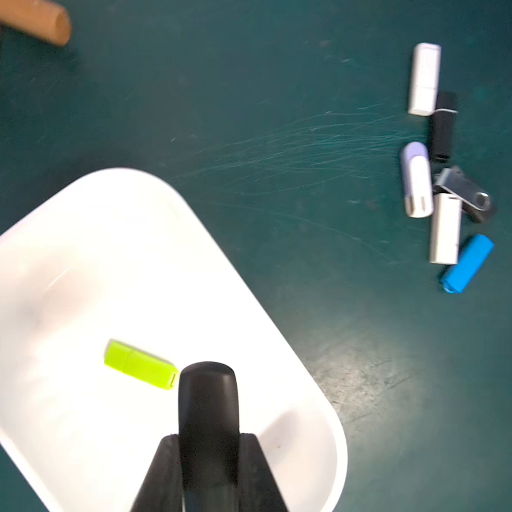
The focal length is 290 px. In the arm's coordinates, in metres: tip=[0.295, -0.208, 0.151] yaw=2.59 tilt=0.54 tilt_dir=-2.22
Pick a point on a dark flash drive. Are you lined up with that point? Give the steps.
Dark flash drive: pixel (443, 116)
Going straight down, the gripper lands at: (217, 429)
Gap right in the picture ≈ 0.206 m
Gap up in the picture ≈ 0.184 m
Picture right, in the arm's axes = (cos(yaw), sin(yaw)) = (cos(2.59), sin(2.59)) = (-0.852, 0.524)
Picture up, in the arm's axes = (-sin(yaw), cos(yaw)) = (-0.524, -0.852)
Move = gap right · picture right + gap up · picture up = 0.206 · (-0.852, 0.524) + 0.184 · (-0.524, -0.852) = (-0.272, -0.049) m
Goal = tip + move = (0.295, -0.208) + (-0.272, -0.049) = (0.023, -0.257) m
Length of the move = √((-0.272)² + (-0.049)²) = 0.276 m
Lined up (within 0.02 m)? 0.276 ≥ 0.02, so no
